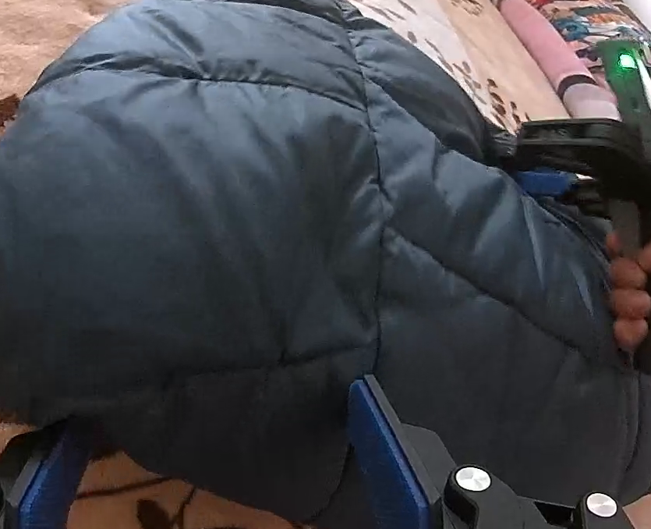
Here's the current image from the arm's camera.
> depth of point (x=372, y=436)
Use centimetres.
The camera is 10.8 centimetres from point (x=372, y=436).
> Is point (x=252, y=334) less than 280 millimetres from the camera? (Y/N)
Y.
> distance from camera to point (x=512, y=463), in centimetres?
Estimated at 17.8 centimetres.
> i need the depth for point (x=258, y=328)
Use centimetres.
Roughly 12.3 centimetres.
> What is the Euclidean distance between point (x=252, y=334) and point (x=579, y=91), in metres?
It comes to 0.961 metres.
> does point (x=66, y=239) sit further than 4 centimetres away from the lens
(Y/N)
Y.
